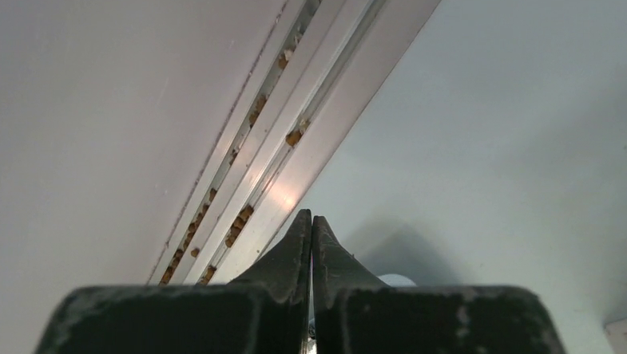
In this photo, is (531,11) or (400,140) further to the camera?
(400,140)

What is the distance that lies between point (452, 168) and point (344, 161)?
0.168 ft

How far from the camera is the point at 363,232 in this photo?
183mm

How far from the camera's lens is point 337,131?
0.572ft

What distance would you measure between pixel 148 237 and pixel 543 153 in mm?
285

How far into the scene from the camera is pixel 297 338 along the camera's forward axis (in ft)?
0.179

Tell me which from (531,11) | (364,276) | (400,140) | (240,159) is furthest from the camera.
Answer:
(240,159)

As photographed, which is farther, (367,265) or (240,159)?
(240,159)

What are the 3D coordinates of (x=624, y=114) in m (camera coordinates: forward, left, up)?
(0.126, -0.115, 0.023)

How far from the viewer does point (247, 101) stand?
0.234 metres

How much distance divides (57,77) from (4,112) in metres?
0.028

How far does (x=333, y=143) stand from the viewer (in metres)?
0.176

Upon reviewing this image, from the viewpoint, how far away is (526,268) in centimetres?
15.7

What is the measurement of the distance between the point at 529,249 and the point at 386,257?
0.067 metres

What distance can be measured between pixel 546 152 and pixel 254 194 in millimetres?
169

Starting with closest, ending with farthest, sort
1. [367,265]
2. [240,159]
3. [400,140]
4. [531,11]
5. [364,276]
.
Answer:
[364,276] → [531,11] → [400,140] → [367,265] → [240,159]

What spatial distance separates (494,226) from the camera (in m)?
0.156

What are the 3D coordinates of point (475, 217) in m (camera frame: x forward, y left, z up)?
(0.158, -0.075, -0.019)

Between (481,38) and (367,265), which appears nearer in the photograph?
(481,38)

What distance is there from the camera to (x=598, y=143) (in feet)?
0.431

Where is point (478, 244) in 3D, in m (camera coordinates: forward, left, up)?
(0.162, -0.078, -0.032)

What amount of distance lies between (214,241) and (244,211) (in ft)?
0.125

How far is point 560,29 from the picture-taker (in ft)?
0.409
